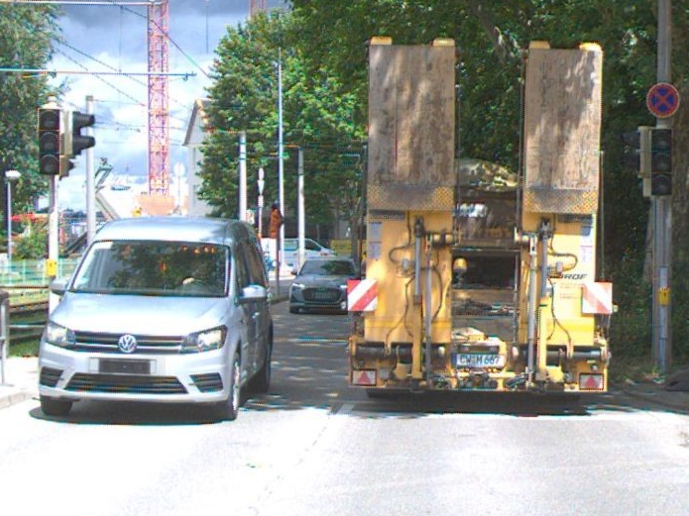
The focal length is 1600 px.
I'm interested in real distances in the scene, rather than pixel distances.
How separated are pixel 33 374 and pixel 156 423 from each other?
190 inches

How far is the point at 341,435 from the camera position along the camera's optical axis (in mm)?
13628

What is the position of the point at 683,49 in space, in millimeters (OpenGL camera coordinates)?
(5062, 2980, -23573)

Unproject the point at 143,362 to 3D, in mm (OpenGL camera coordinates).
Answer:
(-1802, -901, -14652)

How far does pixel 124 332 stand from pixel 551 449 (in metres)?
4.27

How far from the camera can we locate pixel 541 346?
593 inches

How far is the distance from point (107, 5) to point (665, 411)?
2863cm

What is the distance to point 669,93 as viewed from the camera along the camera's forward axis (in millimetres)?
20122

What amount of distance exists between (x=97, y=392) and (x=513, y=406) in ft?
13.5

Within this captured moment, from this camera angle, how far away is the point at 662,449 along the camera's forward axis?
40.4ft

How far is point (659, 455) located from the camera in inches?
474

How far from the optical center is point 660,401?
55.7ft

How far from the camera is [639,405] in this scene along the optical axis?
53.2ft

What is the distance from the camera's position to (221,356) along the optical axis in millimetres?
14809

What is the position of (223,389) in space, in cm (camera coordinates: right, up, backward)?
(-109, -115, -1476)

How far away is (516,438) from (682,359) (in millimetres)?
7792

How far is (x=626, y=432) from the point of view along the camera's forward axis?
44.8ft
